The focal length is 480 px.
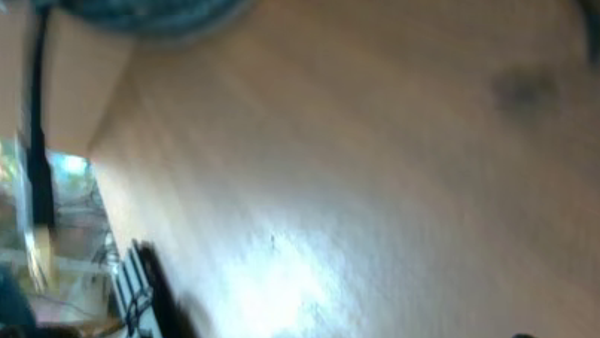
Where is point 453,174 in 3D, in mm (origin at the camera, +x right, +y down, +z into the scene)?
(94, 4, 303)

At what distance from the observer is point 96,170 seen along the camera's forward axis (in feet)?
2.55

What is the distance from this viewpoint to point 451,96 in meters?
0.32

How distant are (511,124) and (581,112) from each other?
0.117 feet

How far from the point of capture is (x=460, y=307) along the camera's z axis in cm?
27.5

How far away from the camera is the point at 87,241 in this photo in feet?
7.37

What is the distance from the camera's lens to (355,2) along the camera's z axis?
1.367 feet

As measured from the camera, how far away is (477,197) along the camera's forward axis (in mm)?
287

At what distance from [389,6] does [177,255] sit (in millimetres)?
326

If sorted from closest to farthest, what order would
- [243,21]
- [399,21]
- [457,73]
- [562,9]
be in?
1. [562,9]
2. [457,73]
3. [399,21]
4. [243,21]

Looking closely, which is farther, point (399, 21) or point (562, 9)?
point (399, 21)

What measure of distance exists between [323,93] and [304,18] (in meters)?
0.09

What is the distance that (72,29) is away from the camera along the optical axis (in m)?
0.73

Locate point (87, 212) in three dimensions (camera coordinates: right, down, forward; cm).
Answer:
(-99.6, 20.1, 219.3)

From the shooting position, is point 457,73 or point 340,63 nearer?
point 457,73

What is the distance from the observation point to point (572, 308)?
23.6cm

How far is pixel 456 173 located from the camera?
0.988 ft

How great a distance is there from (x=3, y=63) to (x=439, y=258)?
69.6 centimetres

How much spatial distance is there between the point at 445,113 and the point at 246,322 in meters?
0.23

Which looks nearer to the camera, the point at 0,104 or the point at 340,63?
the point at 340,63

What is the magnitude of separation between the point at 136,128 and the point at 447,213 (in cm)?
52.5

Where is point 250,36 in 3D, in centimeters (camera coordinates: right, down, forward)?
(-5.4, -14.3, 52.7)

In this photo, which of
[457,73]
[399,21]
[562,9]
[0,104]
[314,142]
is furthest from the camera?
[0,104]
